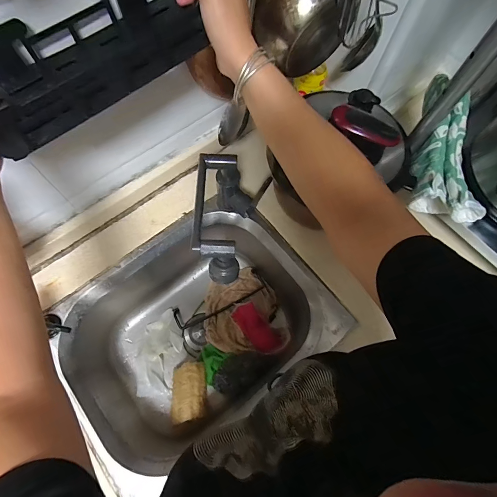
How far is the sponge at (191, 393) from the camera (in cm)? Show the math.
Edge pixels: (190, 361), (188, 422)
True size ≈ 14.0 cm
Apparent size = √((190 - 188)² + (422 - 361)²) = 61 px
Focal length ≈ 310 px
Distance = focal length × true size / apparent size = 310 × 14.0 / 61 = 71.1 cm
